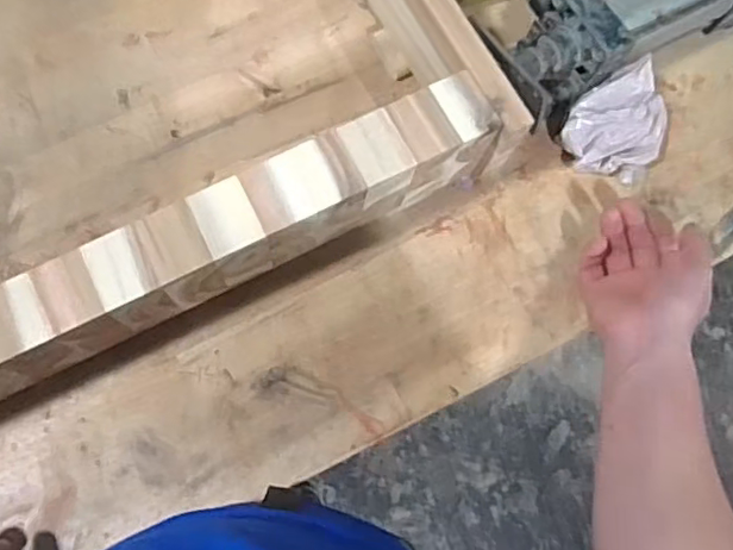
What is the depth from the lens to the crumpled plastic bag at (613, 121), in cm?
58.2
